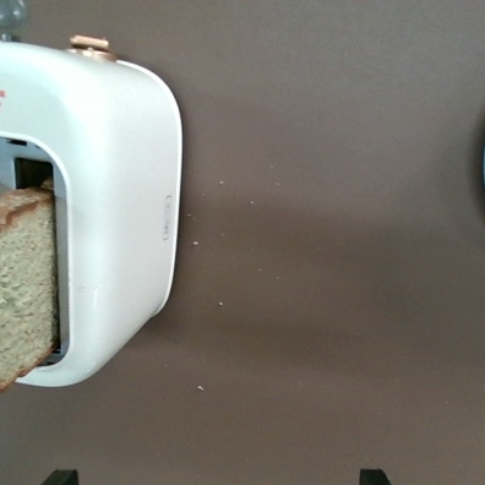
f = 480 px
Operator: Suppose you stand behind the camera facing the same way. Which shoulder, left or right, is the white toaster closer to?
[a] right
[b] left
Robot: b
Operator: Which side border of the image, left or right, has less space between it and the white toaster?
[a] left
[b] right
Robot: a
